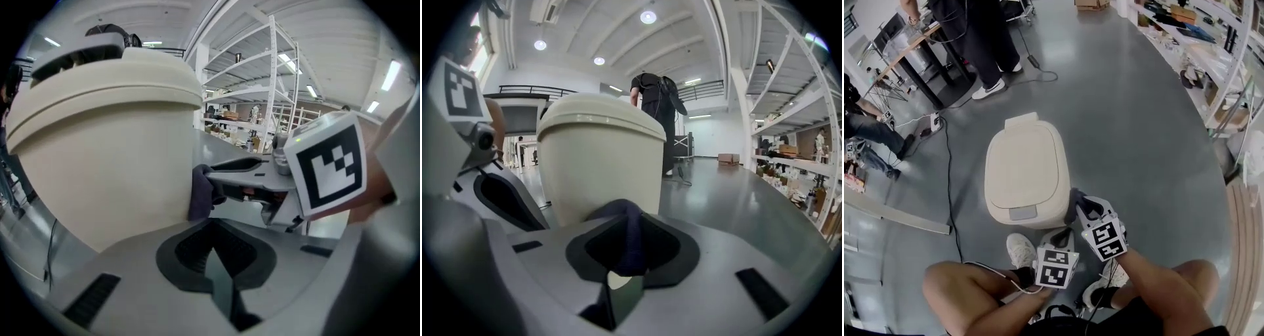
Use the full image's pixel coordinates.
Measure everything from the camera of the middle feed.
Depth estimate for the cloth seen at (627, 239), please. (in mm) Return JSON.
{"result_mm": 93}
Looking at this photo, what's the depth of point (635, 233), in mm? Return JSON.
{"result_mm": 95}
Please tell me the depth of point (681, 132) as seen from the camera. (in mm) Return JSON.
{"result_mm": 3163}
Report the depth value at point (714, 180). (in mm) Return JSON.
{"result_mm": 995}
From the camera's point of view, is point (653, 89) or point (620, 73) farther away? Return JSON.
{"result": "point (620, 73)"}
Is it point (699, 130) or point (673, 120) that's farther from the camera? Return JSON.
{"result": "point (699, 130)"}
